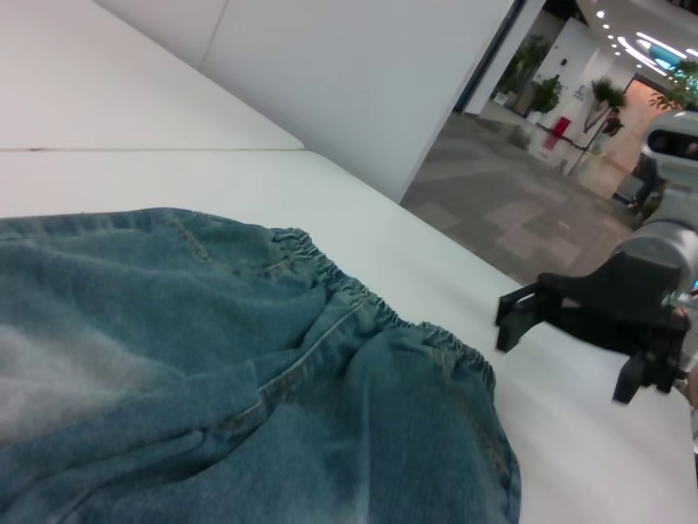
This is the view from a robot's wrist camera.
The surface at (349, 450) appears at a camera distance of 1.1 feet.
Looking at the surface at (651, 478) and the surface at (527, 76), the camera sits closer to the surface at (651, 478).
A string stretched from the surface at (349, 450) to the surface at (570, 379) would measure 1.2 feet.
